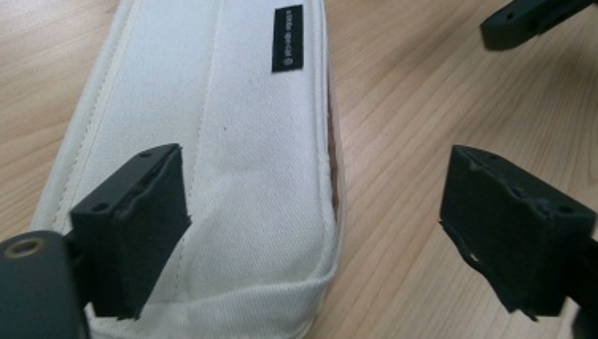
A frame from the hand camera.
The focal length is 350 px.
true distance pixel (x=457, y=94) to pixel (x=177, y=174) = 19.2 centimeters.
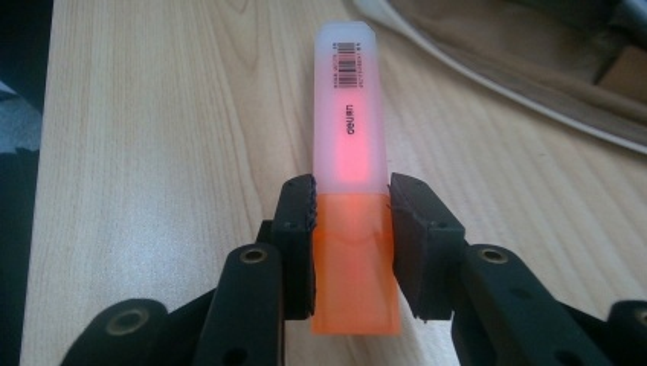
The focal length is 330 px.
true distance pixel (x=162, y=232) to pixel (x=307, y=109) = 7.8 centimeters.
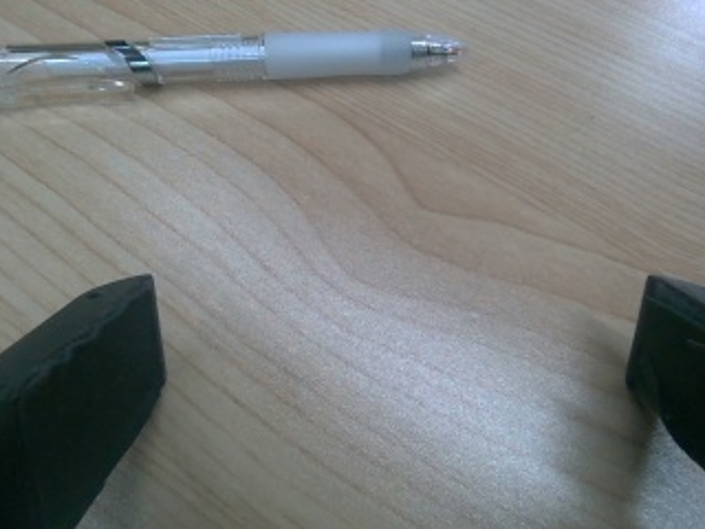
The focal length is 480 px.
true distance pixel (x=302, y=362) to pixel (x=518, y=450) = 4.5 centimeters.
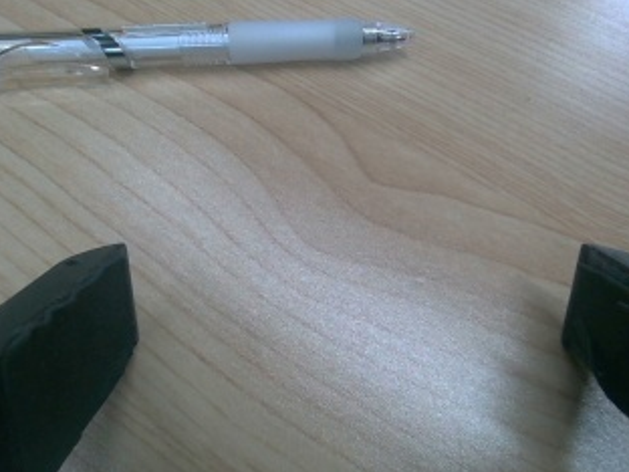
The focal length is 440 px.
true distance pixel (x=154, y=228) to pixel (x=13, y=111) = 6.0 centimeters.
